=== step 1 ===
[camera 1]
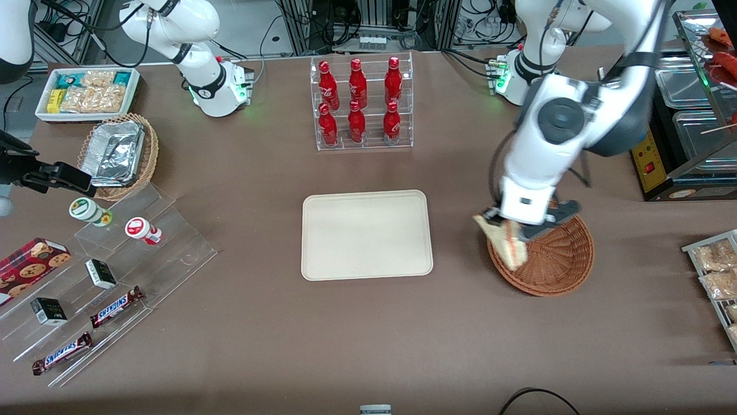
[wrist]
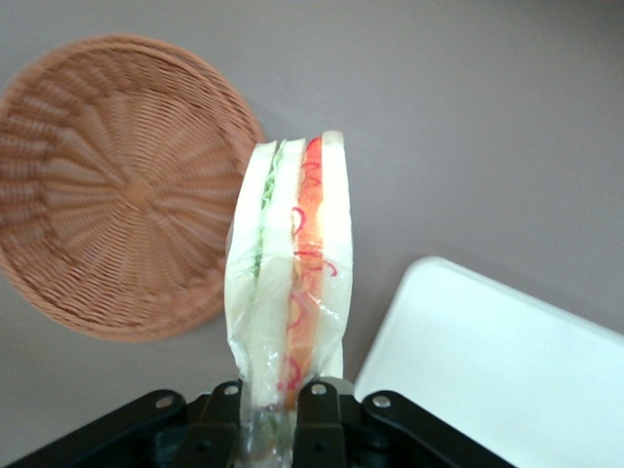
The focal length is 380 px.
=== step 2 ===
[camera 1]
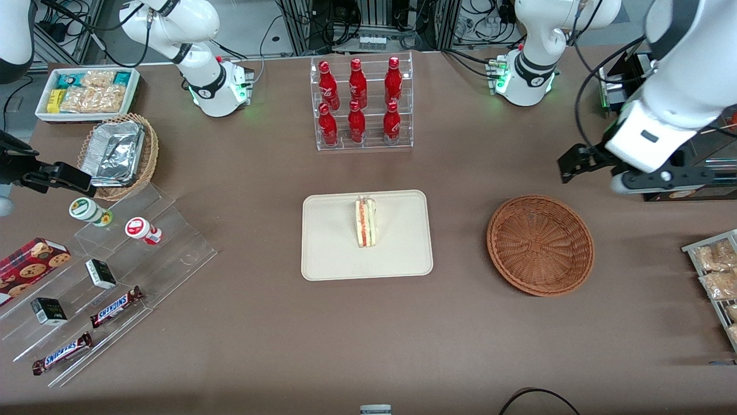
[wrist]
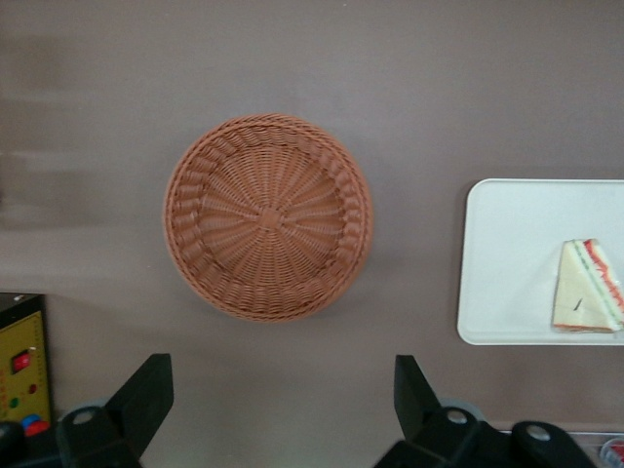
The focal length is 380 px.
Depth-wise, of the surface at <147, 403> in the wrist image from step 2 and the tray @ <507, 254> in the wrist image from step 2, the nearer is the surface at <147, 403> in the wrist image from step 2.
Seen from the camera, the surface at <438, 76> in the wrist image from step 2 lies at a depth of 548 millimeters.
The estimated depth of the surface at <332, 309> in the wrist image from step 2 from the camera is 609 millimeters.
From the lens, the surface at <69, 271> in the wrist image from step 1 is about 405 millimeters away.
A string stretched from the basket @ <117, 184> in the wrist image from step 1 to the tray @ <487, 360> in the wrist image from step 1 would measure 451 millimeters.
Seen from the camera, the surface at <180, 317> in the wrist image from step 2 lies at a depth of 611 millimeters.
